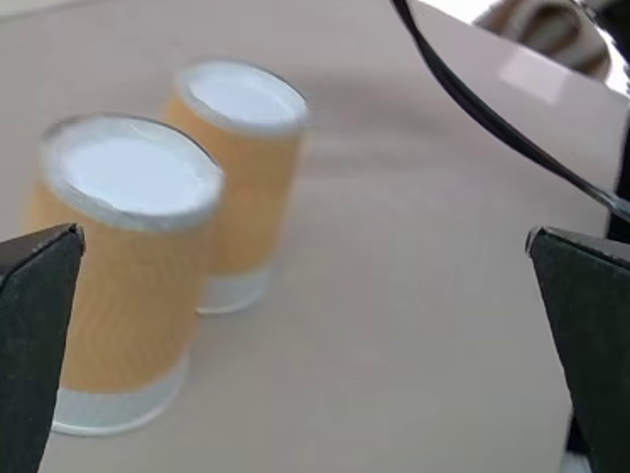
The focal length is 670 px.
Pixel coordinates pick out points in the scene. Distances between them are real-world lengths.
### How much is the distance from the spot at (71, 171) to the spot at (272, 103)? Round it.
roughly 9 cm

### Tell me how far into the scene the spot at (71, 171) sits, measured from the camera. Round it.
roughly 18 cm

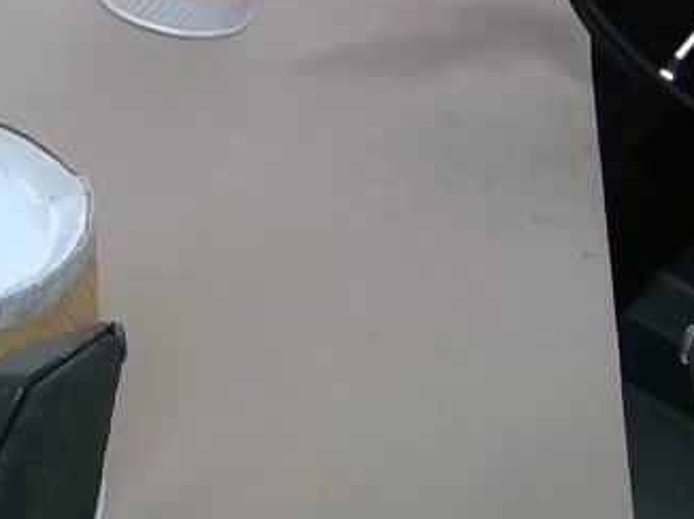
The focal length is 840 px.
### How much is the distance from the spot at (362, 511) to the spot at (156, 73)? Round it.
roughly 21 cm

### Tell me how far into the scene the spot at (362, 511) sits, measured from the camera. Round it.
roughly 21 cm

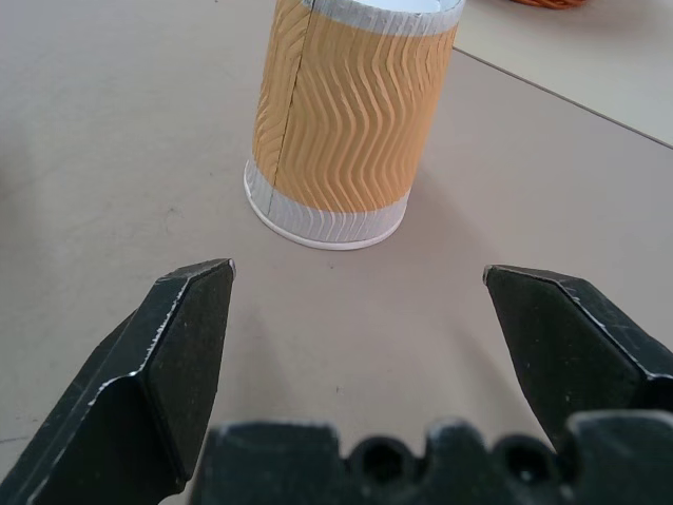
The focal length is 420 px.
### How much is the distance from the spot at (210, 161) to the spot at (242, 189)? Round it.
roughly 2 cm

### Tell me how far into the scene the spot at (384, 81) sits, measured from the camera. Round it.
roughly 12 cm

